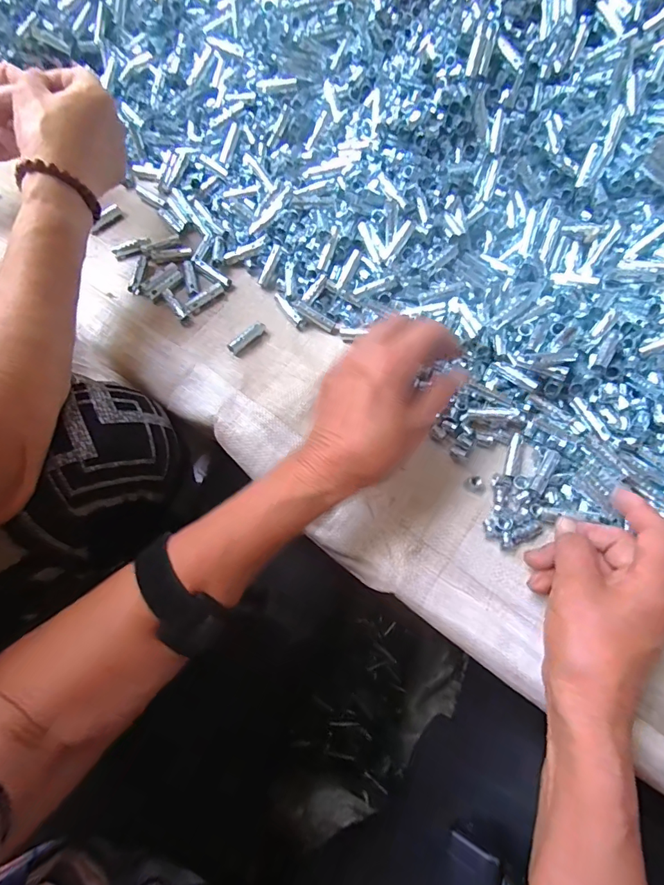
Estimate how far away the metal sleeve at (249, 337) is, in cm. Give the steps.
Edges: (231, 353), (264, 325)
True size: about 3.9 cm
Apparent size = sqrt((264 - 231)^2 + (353 - 325)^2) = 43 px
Focal length: about 450 px
Depth = focal length * true size / apparent size = 450 * 3.9 / 43 = 40.8 cm
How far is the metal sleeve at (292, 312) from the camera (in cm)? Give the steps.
Edges: (275, 294), (304, 328)
True size: about 4.2 cm
Apparent size = sqrt((304 - 275)^2 + (328 - 294)^2) = 45 px
Depth = focal length * true size / apparent size = 450 * 4.2 / 45 = 42.0 cm
